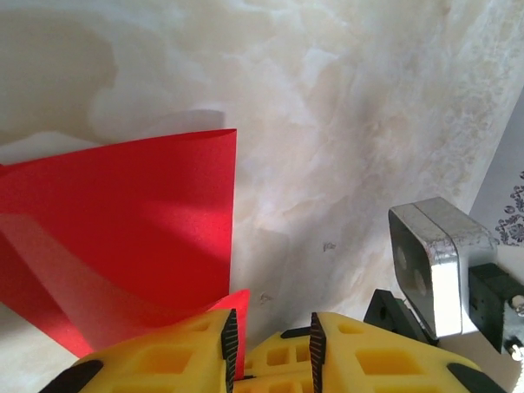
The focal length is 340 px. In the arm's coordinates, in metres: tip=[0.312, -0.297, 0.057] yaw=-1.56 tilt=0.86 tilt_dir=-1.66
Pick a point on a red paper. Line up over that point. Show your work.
Red paper: at (120, 253)
Spot straight below the gripper: (191, 266)
Gap right in the picture ≈ -0.021 m
Gap up in the picture ≈ 0.017 m
Picture right, in the arm's axes = (cos(yaw), sin(yaw)) = (cos(-1.56), sin(-1.56)) = (0.011, -1.000)
Picture up, in the arm's axes = (-sin(yaw), cos(yaw)) = (1.000, 0.011)
Move = gap right * picture right + gap up * picture up = -0.021 * (0.011, -1.000) + 0.017 * (1.000, 0.011) = (0.017, 0.021) m
New position = tip + move = (0.312, -0.297) + (0.017, 0.021) = (0.329, -0.276) m
Distance to move = sqrt(0.017^2 + 0.021^2) = 0.027 m
Lined up to begin with (within 0.02 m)? 0.027 >= 0.02, so no
